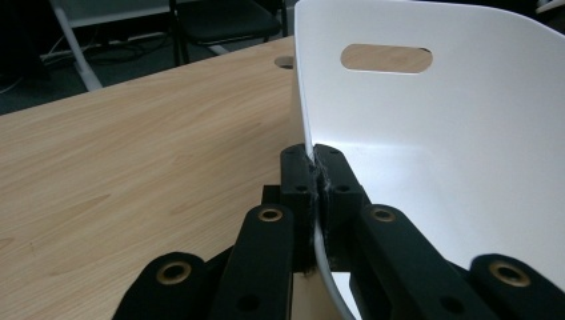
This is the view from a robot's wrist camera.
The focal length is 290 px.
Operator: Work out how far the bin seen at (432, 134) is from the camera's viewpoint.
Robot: 28.8 cm.
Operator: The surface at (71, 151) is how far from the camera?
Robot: 30.2 cm.
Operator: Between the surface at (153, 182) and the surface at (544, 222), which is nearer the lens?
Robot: The surface at (544, 222).
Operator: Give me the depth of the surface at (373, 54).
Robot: 52.1 cm.
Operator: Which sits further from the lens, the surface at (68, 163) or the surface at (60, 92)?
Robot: The surface at (60, 92).
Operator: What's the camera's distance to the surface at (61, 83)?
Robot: 150.3 cm.
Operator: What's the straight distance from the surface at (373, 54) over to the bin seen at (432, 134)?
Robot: 28.6 cm.
